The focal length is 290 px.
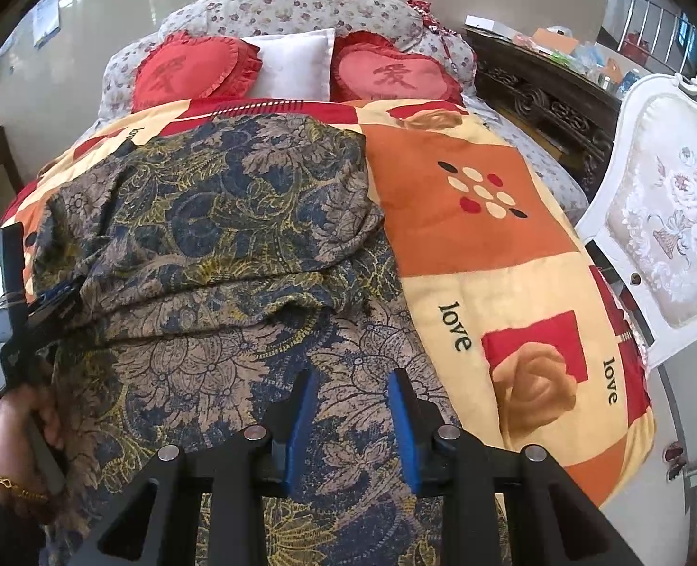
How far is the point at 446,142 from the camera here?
0.405 m

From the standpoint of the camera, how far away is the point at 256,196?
0.894 feet

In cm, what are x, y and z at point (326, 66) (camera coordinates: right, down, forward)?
(-6.5, -62.8, 67.2)

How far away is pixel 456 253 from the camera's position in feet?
1.004

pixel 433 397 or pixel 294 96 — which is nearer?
pixel 433 397

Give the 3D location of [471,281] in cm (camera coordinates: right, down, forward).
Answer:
(13.6, -0.3, 30.5)

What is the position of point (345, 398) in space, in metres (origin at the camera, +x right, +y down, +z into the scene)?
(-0.002, 0.079, 0.190)

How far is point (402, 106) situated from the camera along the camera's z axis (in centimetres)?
50.7

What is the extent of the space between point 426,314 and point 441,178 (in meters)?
0.187

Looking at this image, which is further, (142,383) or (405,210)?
(405,210)

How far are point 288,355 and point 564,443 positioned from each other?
0.952 feet

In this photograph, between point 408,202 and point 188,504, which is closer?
point 188,504

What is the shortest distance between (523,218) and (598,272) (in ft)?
0.518

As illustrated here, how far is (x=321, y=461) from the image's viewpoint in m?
0.162

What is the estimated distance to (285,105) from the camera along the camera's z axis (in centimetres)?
39.9

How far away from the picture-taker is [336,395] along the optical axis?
19.1cm

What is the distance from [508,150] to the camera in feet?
1.457

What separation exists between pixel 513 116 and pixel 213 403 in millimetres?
1284

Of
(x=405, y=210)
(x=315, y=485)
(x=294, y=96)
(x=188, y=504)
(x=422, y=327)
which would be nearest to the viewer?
(x=188, y=504)

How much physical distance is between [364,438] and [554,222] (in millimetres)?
434

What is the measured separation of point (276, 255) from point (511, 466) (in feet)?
0.731

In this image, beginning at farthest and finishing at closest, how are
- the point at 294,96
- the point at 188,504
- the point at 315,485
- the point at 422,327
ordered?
the point at 294,96 > the point at 422,327 > the point at 315,485 > the point at 188,504

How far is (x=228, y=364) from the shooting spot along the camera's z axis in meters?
0.196
